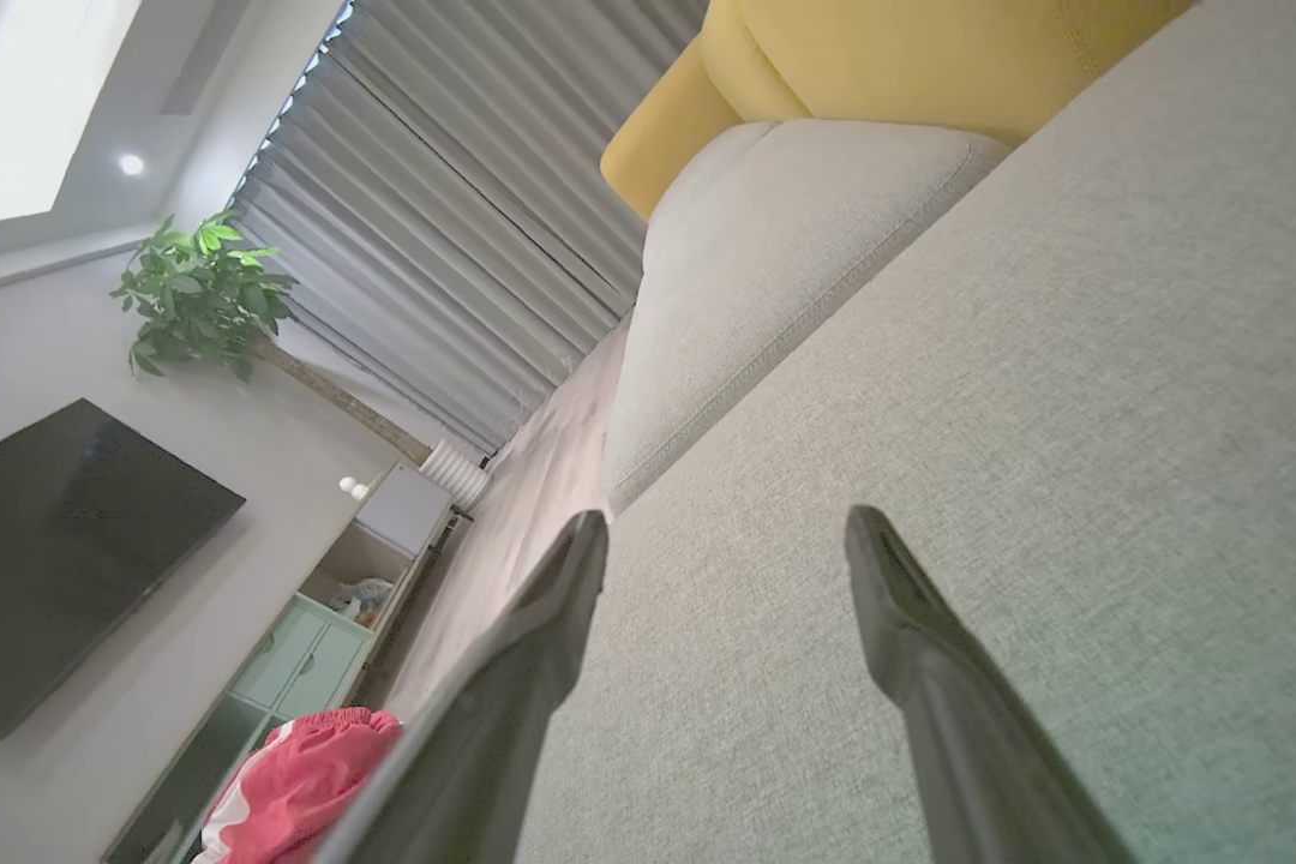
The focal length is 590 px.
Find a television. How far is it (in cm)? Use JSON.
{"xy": [55, 563], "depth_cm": 185.8}
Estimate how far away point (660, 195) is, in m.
2.671
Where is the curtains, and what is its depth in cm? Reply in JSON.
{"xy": [466, 229], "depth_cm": 343.1}
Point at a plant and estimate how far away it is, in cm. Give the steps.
Location: (195, 294)
Edges: (199, 364), (206, 219)
Size in pixels = √((206 - 199)² + (364 - 219)²) = 145 px
Actual size ≈ 70.2 cm
Distance from the camera = focal length · actual size / size in pixels = 590 · 70.2 / 145 = 285.6 cm
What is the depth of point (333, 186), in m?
3.269
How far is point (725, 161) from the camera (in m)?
1.700
